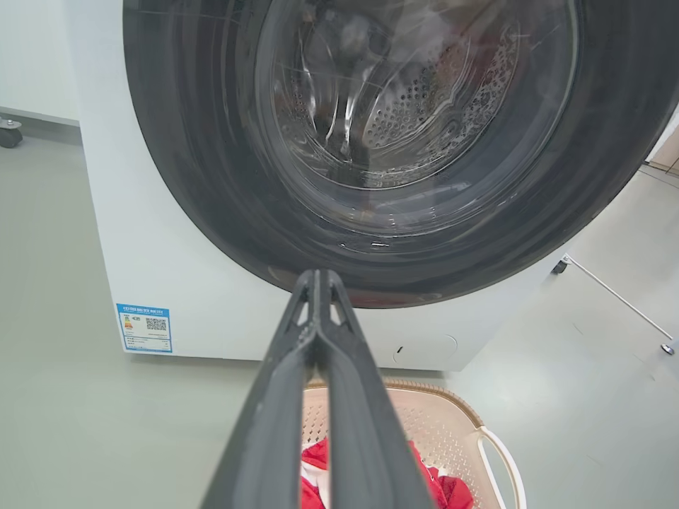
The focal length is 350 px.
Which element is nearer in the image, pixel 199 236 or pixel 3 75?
pixel 199 236

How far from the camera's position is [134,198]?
35.8cm

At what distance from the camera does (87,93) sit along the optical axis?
0.292m

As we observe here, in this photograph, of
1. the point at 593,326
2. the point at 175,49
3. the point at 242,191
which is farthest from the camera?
the point at 593,326

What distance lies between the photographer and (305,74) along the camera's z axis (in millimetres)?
329

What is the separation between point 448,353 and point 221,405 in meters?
0.396

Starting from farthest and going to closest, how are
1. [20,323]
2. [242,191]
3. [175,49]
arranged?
[20,323] → [242,191] → [175,49]

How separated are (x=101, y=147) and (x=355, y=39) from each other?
10.47 inches

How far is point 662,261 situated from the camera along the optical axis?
1788 mm

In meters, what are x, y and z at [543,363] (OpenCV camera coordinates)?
(0.523, 0.281, 0.891)

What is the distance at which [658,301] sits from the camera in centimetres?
140.0

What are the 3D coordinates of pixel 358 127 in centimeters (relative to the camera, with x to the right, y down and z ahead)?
(2.1, -13.9, 38.5)

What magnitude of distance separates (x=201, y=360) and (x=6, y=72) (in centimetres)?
109.4

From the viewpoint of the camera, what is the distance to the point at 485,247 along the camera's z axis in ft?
1.432

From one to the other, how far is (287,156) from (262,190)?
4.5 centimetres

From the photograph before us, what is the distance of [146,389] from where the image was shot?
1.648 ft

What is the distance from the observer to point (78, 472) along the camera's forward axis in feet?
1.274

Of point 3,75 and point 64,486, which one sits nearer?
point 64,486

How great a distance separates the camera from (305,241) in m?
0.398

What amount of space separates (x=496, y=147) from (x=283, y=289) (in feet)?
0.980

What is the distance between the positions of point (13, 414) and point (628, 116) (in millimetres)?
806

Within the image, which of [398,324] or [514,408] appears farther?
[514,408]

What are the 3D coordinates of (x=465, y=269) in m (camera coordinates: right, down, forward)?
(0.160, 0.020, 0.446)
